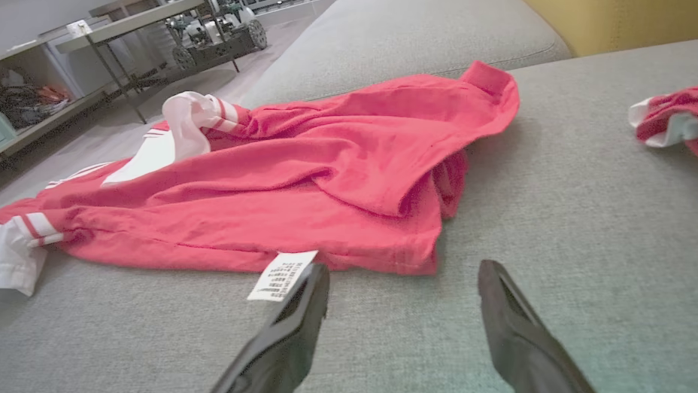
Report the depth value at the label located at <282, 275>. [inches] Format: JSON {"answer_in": 7.2}
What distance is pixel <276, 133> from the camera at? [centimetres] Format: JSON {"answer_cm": 33.7}
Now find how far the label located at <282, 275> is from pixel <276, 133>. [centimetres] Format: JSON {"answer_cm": 18.1}
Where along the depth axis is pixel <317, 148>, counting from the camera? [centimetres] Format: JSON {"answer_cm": 26.7}
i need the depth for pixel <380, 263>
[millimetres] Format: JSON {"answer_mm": 177}
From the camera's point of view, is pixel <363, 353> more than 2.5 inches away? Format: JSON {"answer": true}
